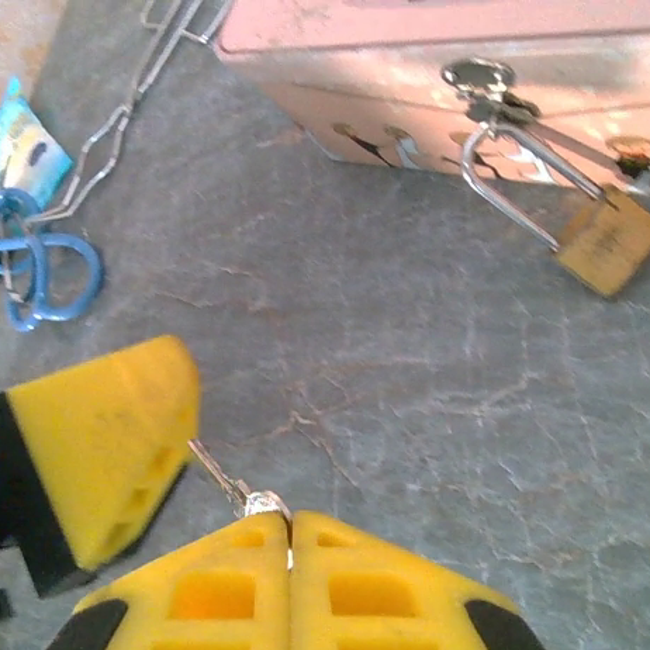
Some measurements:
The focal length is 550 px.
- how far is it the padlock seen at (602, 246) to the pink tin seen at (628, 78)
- They're about 5.9 centimeters apart.
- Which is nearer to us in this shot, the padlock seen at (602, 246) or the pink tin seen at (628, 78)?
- That would be the pink tin.
